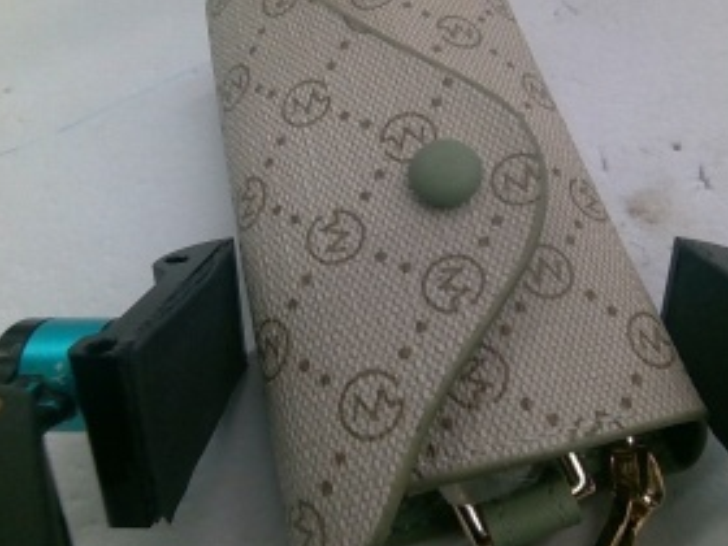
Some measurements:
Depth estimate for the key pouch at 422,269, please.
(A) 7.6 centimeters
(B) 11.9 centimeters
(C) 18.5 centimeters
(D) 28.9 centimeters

A

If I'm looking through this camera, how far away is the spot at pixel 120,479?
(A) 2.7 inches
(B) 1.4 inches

A

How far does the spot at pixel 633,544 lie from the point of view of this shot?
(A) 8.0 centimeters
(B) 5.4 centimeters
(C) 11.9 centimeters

A

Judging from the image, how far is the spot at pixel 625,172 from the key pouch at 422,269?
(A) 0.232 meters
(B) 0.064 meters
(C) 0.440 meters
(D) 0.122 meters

B

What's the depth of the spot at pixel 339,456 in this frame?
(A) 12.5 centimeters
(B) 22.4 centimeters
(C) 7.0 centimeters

C

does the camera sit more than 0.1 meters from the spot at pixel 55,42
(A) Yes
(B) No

A

